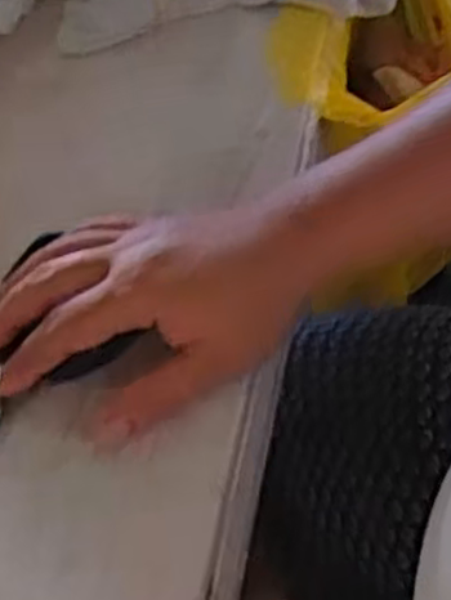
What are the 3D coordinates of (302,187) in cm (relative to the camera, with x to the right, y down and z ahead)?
(3.5, -5.1, 41.1)

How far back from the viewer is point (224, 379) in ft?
1.271

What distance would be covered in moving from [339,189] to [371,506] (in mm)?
226

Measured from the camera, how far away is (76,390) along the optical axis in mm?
407

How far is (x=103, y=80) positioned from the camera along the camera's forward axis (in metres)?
0.558

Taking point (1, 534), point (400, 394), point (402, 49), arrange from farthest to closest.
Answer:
point (402, 49), point (400, 394), point (1, 534)

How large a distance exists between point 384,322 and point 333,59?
0.171 meters

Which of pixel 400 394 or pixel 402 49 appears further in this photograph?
pixel 402 49

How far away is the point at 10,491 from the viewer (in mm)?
385

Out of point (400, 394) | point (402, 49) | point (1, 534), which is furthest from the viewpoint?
point (402, 49)

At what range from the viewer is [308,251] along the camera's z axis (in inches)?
15.46

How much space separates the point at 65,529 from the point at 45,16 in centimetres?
35.6

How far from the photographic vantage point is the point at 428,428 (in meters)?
0.533

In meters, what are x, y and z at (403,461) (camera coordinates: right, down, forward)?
(0.105, 0.094, 0.537)

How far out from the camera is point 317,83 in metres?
0.535

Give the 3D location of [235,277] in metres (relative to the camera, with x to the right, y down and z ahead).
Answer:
(0.004, -0.010, 0.389)

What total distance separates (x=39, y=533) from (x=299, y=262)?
0.497 ft

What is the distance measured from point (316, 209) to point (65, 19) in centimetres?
26.5

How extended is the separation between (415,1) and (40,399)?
1.615 ft

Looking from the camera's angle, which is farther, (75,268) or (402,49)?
(402,49)

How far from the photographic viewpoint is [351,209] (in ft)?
1.307

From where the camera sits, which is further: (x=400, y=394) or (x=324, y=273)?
(x=400, y=394)

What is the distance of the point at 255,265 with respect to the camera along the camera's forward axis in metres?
0.391
